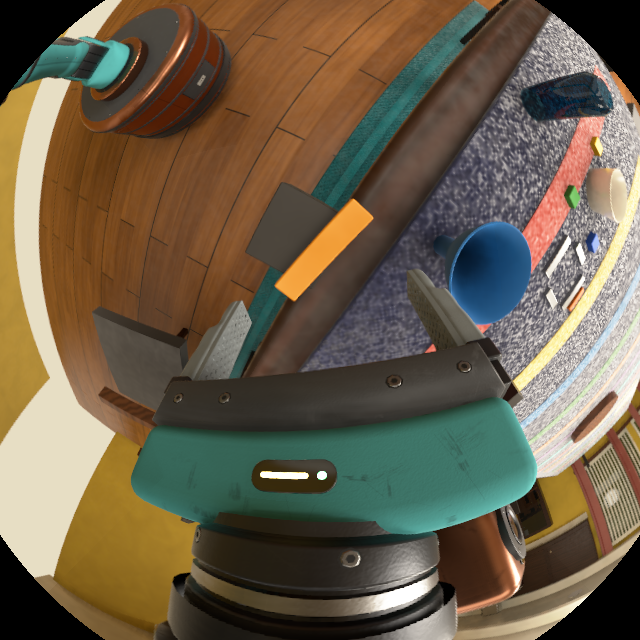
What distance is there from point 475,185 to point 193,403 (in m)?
0.350

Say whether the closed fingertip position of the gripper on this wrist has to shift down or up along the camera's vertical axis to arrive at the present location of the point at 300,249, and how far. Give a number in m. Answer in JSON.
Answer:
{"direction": "up", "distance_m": 0.061}

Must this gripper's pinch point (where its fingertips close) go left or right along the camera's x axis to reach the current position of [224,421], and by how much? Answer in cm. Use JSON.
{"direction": "left", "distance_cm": 3.0}

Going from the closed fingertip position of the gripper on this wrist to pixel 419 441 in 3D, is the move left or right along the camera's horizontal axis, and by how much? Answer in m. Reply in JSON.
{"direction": "right", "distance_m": 0.019}

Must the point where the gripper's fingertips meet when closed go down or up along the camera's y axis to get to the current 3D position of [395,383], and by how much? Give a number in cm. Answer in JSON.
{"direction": "down", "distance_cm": 3.1}

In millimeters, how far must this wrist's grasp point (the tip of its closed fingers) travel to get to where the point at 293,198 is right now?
130

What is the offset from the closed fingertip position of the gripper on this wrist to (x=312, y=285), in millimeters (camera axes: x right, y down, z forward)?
(-11, -25, 112)

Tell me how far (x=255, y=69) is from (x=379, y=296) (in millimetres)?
1168

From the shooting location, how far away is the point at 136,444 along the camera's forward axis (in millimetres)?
2533

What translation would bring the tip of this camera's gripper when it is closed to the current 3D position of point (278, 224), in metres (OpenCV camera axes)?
(-0.047, -0.086, 0.077)

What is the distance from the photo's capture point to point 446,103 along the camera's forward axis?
0.565 ft

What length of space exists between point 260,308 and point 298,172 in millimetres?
684

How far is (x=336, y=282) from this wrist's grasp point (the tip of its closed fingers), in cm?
16.7

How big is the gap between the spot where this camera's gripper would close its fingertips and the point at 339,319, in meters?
0.181

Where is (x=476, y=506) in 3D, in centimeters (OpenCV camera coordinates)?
(3.0, 3.6, 2.7)

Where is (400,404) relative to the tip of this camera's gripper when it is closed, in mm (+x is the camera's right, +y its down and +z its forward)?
(17, 35, -100)

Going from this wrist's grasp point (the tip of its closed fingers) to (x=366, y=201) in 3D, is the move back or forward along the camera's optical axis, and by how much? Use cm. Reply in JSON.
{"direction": "forward", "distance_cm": 10.5}

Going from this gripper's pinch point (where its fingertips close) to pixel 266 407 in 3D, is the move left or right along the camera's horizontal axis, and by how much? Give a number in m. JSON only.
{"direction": "left", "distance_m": 0.017}

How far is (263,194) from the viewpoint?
0.894 m

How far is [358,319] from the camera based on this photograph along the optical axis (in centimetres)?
32.8
